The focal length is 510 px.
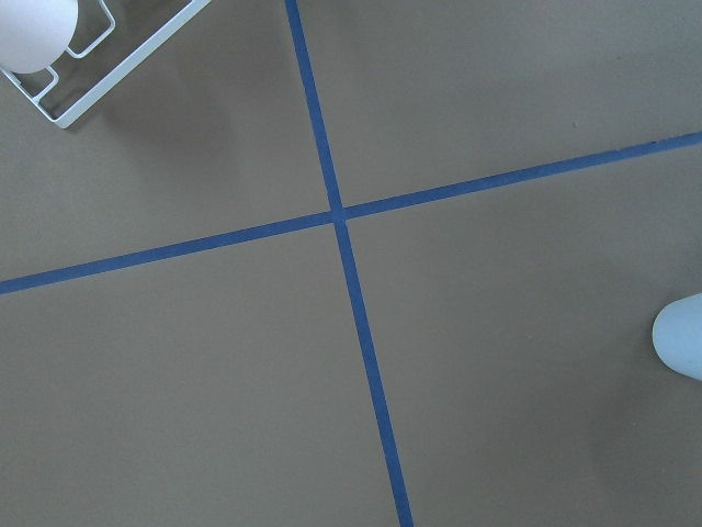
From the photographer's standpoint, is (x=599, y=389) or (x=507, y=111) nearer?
(x=599, y=389)

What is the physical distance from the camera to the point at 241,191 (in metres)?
0.41

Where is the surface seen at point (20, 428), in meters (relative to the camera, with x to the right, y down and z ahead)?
(-0.254, 0.125, 0.390)

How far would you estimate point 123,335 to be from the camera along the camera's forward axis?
0.40m

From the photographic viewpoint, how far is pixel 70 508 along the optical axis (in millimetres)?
383

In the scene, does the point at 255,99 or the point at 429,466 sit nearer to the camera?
the point at 429,466

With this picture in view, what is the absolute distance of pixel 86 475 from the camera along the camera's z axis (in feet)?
1.26

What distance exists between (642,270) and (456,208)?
0.15 m

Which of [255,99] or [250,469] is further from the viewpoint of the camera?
[255,99]

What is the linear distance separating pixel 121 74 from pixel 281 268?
8.21 inches

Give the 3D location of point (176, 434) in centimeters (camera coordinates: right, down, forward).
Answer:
(-13.4, 12.8, 38.9)

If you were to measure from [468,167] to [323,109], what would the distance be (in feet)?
0.42

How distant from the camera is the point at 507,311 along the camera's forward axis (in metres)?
0.40

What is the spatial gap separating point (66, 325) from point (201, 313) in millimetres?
106

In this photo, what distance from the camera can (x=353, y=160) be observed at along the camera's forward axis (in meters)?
0.41

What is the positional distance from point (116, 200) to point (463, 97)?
0.29 m

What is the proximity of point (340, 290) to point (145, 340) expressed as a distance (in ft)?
0.52

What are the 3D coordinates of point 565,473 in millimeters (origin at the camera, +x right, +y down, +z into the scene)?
(162, 157, 387)

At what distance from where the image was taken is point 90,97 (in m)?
0.41

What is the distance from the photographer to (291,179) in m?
0.41

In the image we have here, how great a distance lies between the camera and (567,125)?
41.8 centimetres
